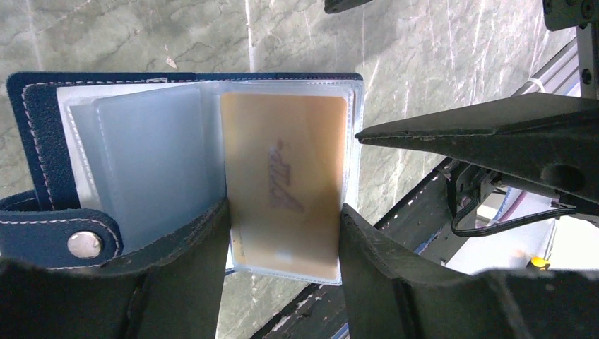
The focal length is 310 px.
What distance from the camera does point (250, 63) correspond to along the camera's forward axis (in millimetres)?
143

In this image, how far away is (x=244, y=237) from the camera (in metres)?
0.14

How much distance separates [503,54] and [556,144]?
0.921ft

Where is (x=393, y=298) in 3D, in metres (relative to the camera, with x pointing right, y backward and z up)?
(0.018, -0.057, -0.024)

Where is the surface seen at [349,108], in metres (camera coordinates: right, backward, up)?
(0.019, -0.116, 0.024)

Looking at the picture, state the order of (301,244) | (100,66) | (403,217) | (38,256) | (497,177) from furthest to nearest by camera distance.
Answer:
1. (497,177)
2. (403,217)
3. (301,244)
4. (100,66)
5. (38,256)

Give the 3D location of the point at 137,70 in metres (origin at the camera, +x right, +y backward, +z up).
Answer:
(-0.062, -0.116, 0.039)

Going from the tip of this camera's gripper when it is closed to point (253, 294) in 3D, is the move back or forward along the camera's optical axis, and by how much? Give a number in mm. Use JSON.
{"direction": "forward", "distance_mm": 35}

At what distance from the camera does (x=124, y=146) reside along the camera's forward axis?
0.10m

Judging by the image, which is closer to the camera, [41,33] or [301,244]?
[41,33]

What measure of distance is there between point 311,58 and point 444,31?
13.0cm

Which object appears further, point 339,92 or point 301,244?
point 301,244

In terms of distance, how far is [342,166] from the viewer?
0.403 feet

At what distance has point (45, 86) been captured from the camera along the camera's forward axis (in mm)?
94

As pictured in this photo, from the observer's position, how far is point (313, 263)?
5.51 inches

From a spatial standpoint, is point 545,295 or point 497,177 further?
point 497,177

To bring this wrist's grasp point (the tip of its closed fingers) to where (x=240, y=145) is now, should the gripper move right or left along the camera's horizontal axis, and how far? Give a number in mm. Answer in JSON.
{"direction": "left", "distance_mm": 19}

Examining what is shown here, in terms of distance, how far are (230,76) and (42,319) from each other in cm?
11.6

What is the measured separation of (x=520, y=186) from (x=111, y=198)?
363 mm

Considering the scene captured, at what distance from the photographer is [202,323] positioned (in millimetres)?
93

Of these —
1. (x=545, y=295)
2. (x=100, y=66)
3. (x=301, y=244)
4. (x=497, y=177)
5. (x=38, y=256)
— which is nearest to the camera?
(x=545, y=295)

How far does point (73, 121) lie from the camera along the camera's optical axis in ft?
0.31

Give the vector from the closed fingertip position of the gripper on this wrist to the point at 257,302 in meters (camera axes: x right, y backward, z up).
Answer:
(-0.019, -0.039, -0.064)

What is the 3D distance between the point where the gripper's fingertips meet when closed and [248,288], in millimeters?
66

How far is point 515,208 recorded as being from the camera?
42.5 cm

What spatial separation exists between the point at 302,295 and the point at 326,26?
0.17 metres
